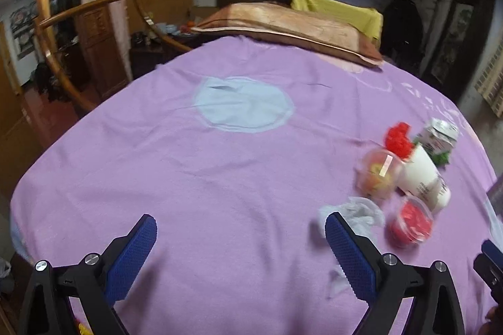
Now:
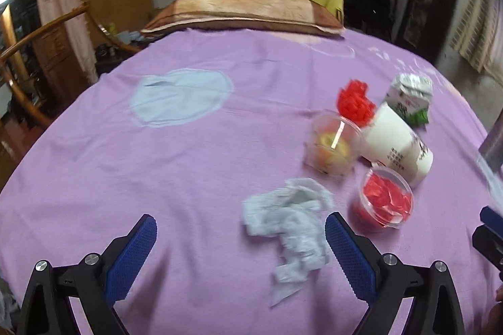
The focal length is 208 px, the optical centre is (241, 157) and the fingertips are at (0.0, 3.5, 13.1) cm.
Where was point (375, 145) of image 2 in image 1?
[410, 178]
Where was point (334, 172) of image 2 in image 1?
[377, 195]
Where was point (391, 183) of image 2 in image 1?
[418, 210]
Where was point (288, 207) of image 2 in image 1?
[353, 219]
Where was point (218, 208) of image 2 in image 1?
[289, 214]
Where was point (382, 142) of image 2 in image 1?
[415, 176]
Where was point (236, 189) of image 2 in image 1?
[304, 200]
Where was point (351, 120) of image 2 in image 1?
[396, 155]
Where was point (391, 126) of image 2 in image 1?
[423, 164]
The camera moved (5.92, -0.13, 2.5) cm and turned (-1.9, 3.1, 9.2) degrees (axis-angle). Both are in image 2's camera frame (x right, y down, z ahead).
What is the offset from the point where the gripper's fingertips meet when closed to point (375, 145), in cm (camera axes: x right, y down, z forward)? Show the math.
Same point in image 1: (410, 178)
Lens distortion: too large to triangulate
Depth by eye ≈ 17.3 cm
Right of the camera ≈ 13.1 cm
Down from the camera ≈ -1.2 cm
Offset = (right, down, depth) − fingertips = (13.1, -1.2, 17.3) − (0.0, 3.5, 13.1) = (13.1, -4.7, 4.2) cm
Between the fingers? no
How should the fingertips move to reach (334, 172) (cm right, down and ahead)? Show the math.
Same point in image 1: (377, 195)
Lens distortion: too large to triangulate
Depth by eye ≈ 17.3 cm
Right of the camera ≈ 8.4 cm
Down from the camera ≈ 1.3 cm
Offset = (right, down, depth) − fingertips = (8.4, 1.3, 17.3) − (0.0, 3.5, 13.1) = (8.4, -2.2, 4.2) cm
Between the fingers? no
